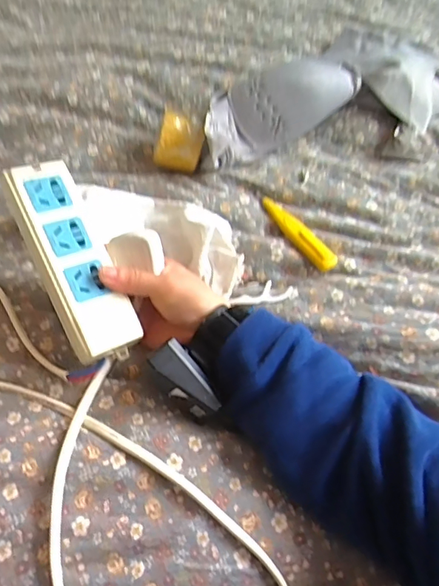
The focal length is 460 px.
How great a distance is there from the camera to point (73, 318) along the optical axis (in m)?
0.37

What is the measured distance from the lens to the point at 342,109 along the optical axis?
572mm

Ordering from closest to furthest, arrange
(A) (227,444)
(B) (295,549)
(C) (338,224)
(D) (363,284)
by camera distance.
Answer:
(B) (295,549) < (A) (227,444) < (D) (363,284) < (C) (338,224)

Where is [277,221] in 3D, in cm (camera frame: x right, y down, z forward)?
(6.3, -7.8, 49.7)

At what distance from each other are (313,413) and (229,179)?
0.30m

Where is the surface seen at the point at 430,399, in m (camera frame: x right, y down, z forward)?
(0.175, 0.088, 0.380)

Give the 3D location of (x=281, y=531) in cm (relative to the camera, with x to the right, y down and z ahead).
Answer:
(4.6, 17.5, 33.8)

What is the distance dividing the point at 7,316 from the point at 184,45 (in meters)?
0.46

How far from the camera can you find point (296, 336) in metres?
0.38

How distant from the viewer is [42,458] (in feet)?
1.17

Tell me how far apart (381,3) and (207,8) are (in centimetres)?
27.4

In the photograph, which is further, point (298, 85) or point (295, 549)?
point (298, 85)

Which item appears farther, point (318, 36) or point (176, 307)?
point (318, 36)

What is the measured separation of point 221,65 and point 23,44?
28.6 centimetres

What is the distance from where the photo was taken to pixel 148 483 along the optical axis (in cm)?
34.7

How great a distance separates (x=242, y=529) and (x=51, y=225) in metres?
0.28

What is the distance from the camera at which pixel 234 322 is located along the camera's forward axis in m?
0.39

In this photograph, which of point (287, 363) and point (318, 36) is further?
point (318, 36)

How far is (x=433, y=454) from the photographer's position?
1.044 feet

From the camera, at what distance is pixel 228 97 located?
1.732 ft

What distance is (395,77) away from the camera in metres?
0.55

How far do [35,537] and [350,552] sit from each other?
0.756 feet

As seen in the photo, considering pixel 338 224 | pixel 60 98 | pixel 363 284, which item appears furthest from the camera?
pixel 60 98
